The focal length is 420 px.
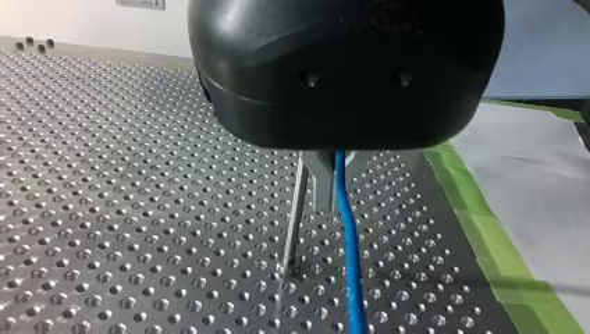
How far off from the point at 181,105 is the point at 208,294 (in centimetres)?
30.7

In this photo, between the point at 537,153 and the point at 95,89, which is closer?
the point at 95,89

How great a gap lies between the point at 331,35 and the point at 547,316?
0.31 m

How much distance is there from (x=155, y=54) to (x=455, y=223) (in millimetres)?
519

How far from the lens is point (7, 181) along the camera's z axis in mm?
344

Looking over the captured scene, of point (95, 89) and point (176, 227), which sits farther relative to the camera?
point (95, 89)

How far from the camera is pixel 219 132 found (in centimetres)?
47.0

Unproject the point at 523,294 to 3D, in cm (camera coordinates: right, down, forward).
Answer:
(16.7, 8.5, 31.6)

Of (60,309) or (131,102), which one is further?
(131,102)

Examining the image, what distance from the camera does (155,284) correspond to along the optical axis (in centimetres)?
27.5

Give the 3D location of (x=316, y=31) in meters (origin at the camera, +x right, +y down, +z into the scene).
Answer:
(0.003, -0.026, 0.073)

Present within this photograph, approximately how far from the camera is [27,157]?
37.7 cm

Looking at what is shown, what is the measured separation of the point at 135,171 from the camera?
1.251 feet

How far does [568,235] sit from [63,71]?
61.5 cm

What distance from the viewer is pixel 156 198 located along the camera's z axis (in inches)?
13.96

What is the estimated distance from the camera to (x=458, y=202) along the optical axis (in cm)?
41.4

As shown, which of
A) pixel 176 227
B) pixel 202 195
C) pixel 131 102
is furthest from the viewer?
pixel 131 102

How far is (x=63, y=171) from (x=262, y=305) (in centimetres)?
22.1

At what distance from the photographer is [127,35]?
108.4cm

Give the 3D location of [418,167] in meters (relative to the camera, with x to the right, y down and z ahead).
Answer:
(0.130, -0.014, 0.464)

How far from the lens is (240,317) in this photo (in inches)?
10.33

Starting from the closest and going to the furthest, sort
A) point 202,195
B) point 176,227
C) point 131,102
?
point 176,227 → point 202,195 → point 131,102

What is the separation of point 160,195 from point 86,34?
36.28 inches
